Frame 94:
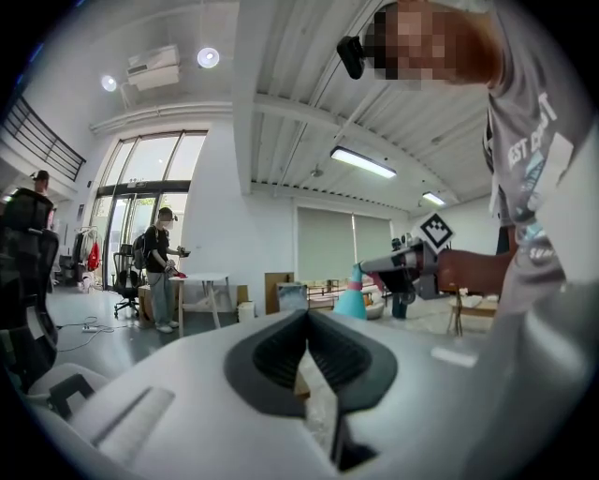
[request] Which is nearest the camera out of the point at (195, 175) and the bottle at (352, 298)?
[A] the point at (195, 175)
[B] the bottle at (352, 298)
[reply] [B]
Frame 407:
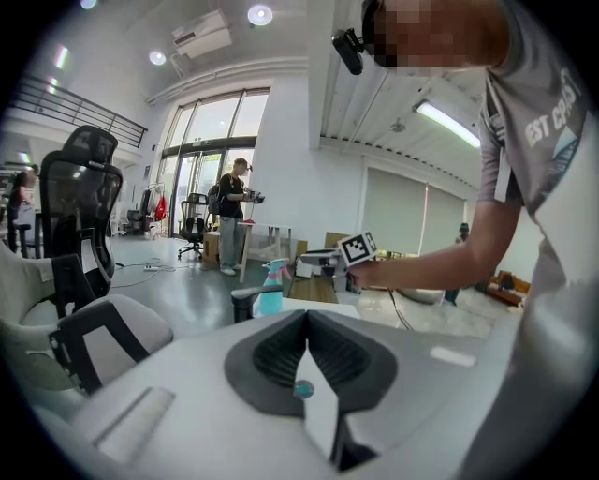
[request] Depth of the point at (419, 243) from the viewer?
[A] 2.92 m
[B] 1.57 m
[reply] [A]
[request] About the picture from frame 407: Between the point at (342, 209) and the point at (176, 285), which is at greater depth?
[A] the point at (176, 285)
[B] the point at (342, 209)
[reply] [B]
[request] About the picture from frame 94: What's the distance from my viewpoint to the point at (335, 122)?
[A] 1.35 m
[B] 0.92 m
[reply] [A]
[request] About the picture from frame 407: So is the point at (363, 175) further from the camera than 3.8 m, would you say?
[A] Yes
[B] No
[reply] [B]
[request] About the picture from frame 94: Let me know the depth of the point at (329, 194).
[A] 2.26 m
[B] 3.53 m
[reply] [B]
